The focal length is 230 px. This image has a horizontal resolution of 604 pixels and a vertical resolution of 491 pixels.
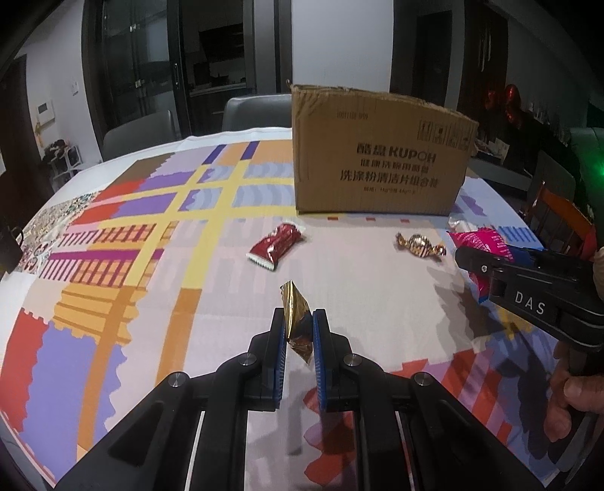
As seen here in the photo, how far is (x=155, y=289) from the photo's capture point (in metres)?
0.210

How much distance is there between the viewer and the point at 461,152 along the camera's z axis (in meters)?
0.218

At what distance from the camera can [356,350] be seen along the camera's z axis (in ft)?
0.554

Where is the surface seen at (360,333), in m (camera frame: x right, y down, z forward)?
(0.050, 0.063, 0.179)

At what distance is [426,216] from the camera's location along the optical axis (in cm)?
29.6

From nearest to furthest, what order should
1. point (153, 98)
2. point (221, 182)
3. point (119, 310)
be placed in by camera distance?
point (119, 310), point (221, 182), point (153, 98)

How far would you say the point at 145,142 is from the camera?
0.671 meters

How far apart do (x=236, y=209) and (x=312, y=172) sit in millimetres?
119

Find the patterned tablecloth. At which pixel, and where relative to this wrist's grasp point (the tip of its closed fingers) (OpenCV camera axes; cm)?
(113, 303), offset (-20.6, 1.6, 6.3)

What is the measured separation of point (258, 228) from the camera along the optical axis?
276 mm

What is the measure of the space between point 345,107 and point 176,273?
0.809ft

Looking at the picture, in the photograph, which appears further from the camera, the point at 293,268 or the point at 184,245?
the point at 184,245

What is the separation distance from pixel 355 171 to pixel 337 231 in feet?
0.243

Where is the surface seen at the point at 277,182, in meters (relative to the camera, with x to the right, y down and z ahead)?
(-0.035, -0.119, 0.359)

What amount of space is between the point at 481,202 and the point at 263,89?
1.466 metres

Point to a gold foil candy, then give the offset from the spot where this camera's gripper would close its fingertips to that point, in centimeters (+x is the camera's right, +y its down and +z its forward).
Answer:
(296, 325), offset (-0.1, -0.2, -2.4)

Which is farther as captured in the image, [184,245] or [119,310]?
[184,245]

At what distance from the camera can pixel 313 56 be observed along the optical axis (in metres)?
0.955

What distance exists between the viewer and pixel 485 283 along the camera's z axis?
0.438ft
